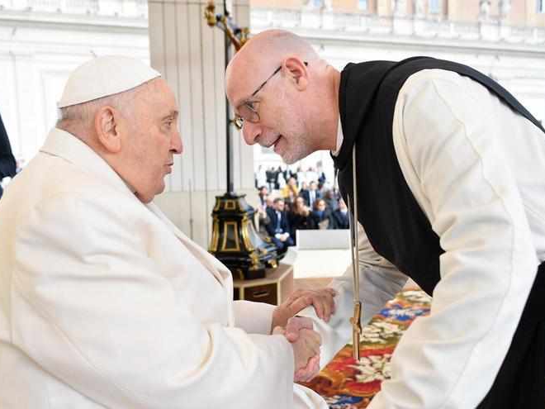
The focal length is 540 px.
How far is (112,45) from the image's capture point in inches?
299

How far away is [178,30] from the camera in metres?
5.68

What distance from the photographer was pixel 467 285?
2.96 ft

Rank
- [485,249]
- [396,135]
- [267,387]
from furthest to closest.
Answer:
[267,387], [396,135], [485,249]

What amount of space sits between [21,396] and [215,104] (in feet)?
16.0

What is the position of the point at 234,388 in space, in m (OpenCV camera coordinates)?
(-0.09, 0.42, 1.23)

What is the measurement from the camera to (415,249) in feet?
4.04

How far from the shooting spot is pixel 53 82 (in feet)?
26.2

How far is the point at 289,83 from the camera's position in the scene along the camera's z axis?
1.39m

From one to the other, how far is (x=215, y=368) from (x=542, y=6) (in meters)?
12.4

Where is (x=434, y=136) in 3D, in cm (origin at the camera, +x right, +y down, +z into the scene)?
(30, -13, 99)

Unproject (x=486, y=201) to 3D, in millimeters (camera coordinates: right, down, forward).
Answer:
(371, -6, 920)

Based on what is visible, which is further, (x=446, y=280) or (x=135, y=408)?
(x=135, y=408)

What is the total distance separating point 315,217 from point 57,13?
502cm

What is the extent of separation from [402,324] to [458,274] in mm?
3825

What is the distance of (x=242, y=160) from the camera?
6.05 meters

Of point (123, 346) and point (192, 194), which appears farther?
point (192, 194)

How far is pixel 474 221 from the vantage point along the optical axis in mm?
923

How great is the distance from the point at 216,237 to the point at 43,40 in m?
5.12

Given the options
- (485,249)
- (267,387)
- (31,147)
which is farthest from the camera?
(31,147)

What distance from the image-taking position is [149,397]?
3.72 ft

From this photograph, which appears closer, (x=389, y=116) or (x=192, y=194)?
(x=389, y=116)

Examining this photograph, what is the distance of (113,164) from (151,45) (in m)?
4.61
